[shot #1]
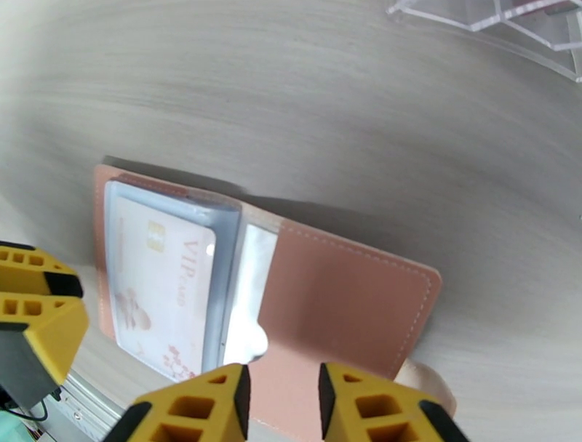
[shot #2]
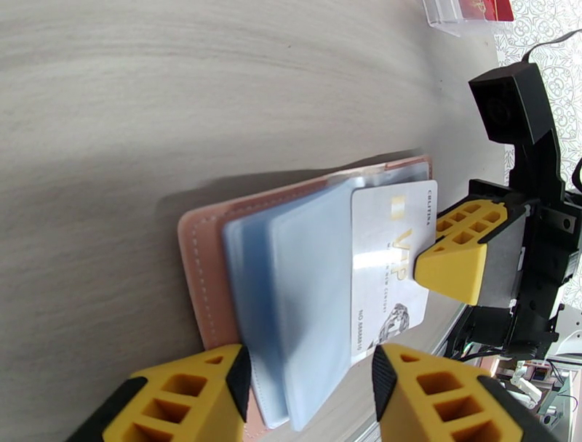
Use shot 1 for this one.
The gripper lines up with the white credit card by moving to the left.
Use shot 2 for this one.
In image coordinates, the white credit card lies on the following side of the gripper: right.
